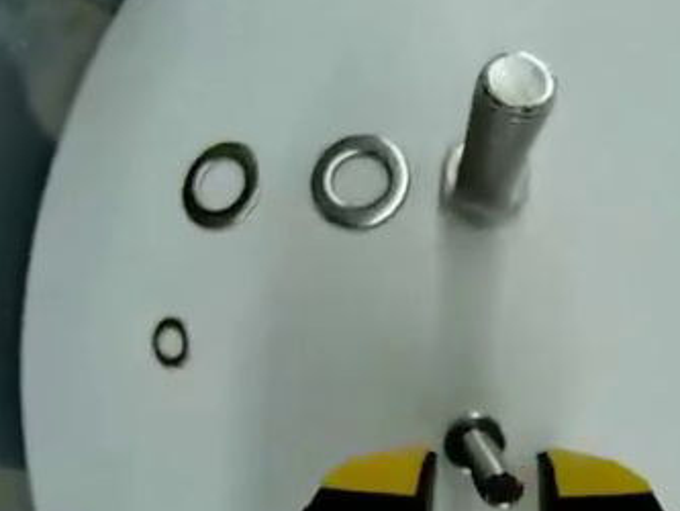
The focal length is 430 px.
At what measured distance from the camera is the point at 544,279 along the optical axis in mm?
135

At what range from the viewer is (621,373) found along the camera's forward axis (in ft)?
0.399

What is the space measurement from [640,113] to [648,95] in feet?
0.041

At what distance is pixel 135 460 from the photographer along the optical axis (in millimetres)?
150

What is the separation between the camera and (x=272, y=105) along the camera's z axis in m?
0.171

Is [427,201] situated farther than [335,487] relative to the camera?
Yes

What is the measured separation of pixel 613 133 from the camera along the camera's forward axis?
14.0 cm

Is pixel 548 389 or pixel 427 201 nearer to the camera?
pixel 548 389

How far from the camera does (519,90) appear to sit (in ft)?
0.274

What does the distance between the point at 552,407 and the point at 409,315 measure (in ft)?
0.189

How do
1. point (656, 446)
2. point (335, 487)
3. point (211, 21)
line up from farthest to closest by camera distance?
point (211, 21) → point (656, 446) → point (335, 487)

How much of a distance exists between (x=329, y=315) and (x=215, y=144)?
86 mm

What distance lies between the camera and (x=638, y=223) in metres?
0.131

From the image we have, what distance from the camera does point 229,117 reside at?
173 millimetres

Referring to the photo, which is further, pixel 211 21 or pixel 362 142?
pixel 211 21

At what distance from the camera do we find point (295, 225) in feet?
0.512

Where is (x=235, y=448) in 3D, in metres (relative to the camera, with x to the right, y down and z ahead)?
(-0.041, 0.067, 0.143)

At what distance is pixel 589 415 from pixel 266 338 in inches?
4.51

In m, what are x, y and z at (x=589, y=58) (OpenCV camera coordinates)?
(0.101, -0.088, 0.150)

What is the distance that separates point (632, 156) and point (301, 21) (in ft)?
0.511

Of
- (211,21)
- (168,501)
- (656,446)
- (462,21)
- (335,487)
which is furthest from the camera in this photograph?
(211,21)

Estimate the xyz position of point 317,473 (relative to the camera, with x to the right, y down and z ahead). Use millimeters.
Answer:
(-12, 73, 136)

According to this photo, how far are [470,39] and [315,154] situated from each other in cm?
8.1
